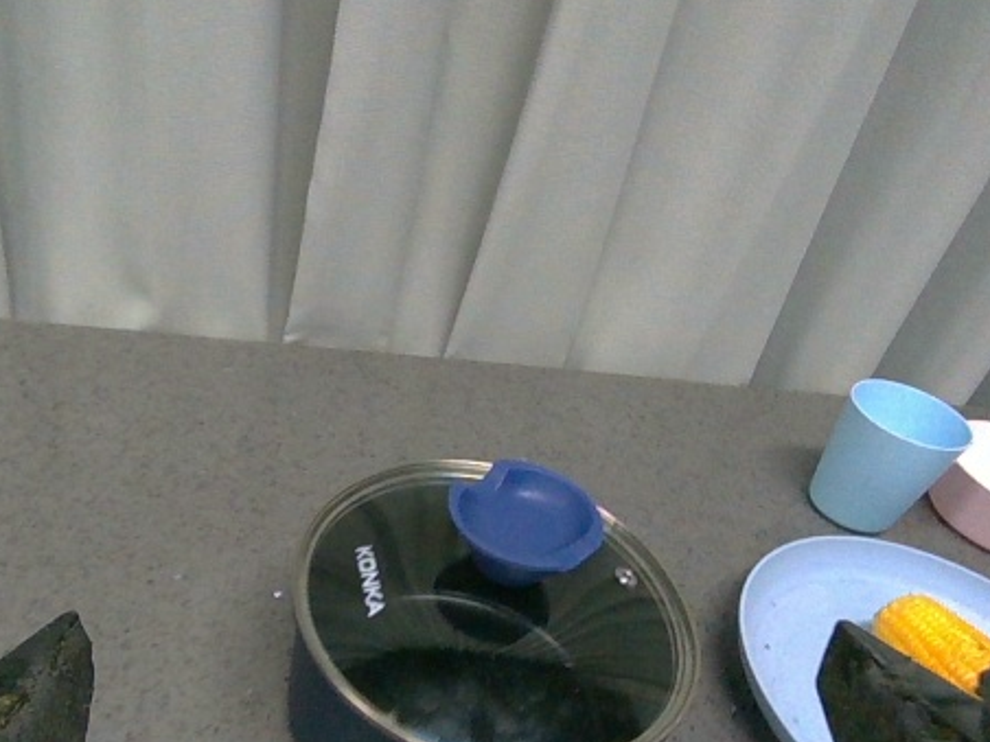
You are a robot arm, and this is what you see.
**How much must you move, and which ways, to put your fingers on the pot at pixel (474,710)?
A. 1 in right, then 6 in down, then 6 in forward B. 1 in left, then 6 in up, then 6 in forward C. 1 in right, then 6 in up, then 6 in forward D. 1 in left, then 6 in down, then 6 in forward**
A

